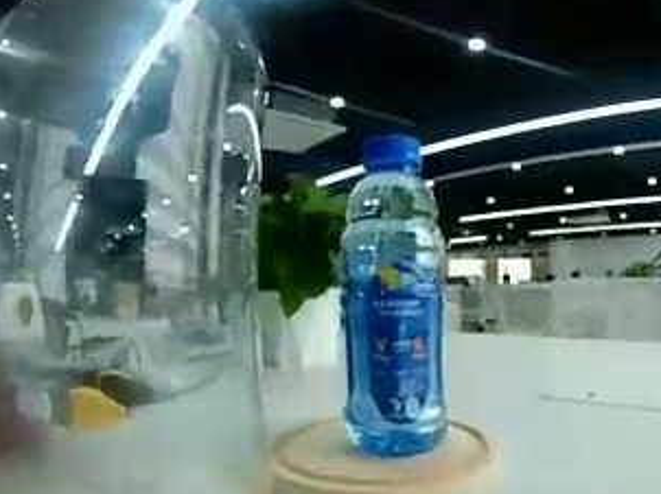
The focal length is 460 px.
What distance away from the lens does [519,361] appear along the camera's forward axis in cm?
71.1

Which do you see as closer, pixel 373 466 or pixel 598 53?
pixel 373 466

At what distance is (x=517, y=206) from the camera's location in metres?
4.74

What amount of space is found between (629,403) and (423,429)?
0.27 metres

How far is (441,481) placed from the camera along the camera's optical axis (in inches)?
8.95

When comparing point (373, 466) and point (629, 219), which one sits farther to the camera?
point (629, 219)

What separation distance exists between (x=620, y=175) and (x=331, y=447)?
5.14 m

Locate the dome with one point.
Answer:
[110,237]

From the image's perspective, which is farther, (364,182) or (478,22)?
(478,22)

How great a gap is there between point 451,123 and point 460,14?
1.53 meters

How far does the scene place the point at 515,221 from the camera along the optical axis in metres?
4.65

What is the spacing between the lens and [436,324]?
28.3 centimetres

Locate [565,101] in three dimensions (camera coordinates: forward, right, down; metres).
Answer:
(3.592, 1.992, -1.365)

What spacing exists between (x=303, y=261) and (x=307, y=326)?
11.7 centimetres

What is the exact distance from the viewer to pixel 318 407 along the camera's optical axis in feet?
1.56

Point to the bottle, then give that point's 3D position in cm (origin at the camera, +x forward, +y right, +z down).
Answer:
(392, 302), at (27.2, 3.7, 3.3)

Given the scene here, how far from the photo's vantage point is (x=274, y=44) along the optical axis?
3304mm

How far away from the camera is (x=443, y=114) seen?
4.14 m

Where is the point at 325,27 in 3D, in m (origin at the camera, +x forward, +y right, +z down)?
(3.104, -0.110, -1.592)
